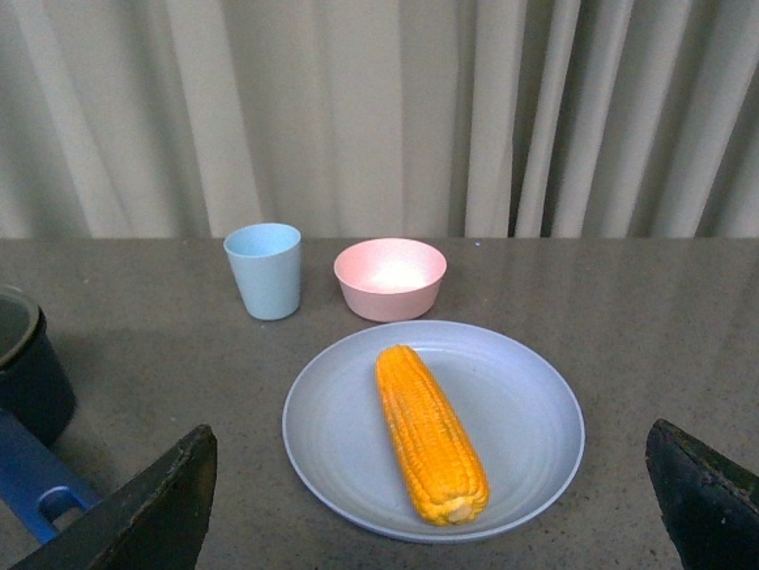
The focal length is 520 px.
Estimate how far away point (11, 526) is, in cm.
34.7
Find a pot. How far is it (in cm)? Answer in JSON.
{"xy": [22, 402], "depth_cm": 37.4}
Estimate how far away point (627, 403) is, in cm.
44.4
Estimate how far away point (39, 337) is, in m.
0.39
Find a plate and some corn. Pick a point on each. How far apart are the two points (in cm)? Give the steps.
Plate: pixel (519, 411), depth ≈ 42.7 cm
Corn: pixel (446, 480), depth ≈ 32.7 cm
Difference across the image ≈ 7.6 cm
Depth difference = 42.7 − 32.7 = 10.0 cm
Distance = √(difference across the image² + depth difference²) = √(7.6² + 10.0²) = 12.6 cm
